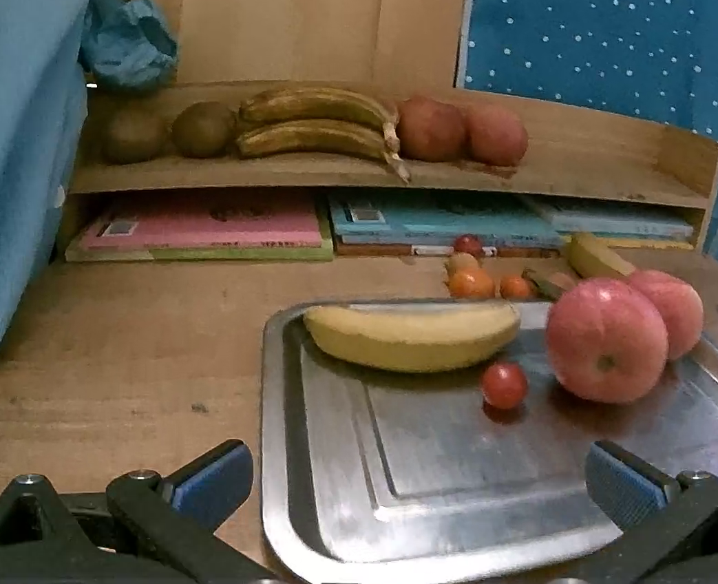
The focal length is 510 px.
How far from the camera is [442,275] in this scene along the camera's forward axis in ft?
1.333

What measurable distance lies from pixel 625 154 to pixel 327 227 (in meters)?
0.390

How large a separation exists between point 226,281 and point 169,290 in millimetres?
44

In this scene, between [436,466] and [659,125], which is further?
[659,125]

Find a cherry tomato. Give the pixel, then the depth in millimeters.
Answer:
(504, 385), 248 millimeters

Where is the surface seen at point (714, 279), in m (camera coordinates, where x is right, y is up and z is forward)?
(0.367, 0.018, 0.445)

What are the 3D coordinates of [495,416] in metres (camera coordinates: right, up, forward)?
(0.069, -0.063, 0.249)

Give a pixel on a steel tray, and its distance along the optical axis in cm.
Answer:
(469, 487), 20.7 cm

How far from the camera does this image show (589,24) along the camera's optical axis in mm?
504

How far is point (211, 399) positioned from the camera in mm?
253

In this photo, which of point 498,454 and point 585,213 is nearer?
point 498,454

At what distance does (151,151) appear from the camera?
430mm

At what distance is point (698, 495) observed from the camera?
74 mm

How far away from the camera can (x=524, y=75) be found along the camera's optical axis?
535 millimetres

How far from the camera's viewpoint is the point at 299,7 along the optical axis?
469 millimetres

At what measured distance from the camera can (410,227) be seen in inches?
17.27

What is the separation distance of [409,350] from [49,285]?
28.4cm

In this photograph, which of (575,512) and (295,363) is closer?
(575,512)

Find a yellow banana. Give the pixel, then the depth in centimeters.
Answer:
(414, 333), 27.1 centimeters

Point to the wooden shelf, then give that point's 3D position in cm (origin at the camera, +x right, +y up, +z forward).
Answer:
(613, 156), at (30.9, 17.2, 56.6)

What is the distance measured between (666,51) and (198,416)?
663mm
